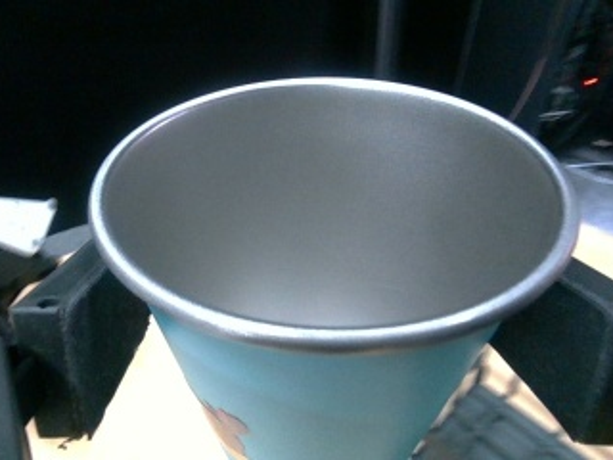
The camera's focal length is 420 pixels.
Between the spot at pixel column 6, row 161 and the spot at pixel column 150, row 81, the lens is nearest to the spot at pixel column 6, row 161.
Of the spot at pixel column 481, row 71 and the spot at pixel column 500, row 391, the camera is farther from the spot at pixel column 481, row 71.
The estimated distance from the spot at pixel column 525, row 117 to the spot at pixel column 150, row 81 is 114 cm.
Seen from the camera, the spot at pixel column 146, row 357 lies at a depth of 33 cm.
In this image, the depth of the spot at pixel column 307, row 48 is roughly 128 cm.
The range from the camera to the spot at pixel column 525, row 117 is 137 cm.
